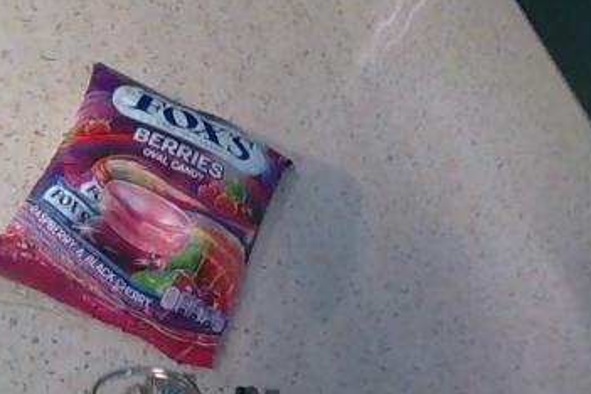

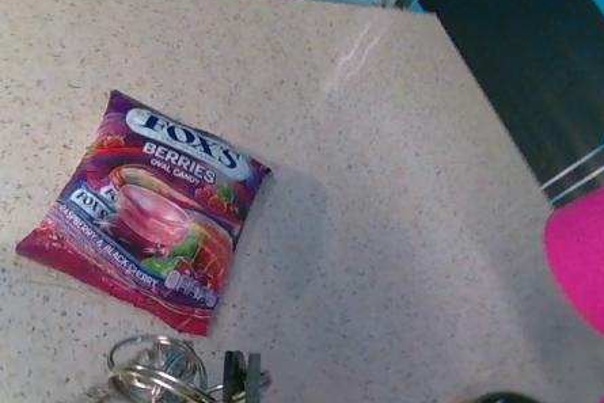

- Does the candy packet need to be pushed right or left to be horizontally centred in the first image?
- right
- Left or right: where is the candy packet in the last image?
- left
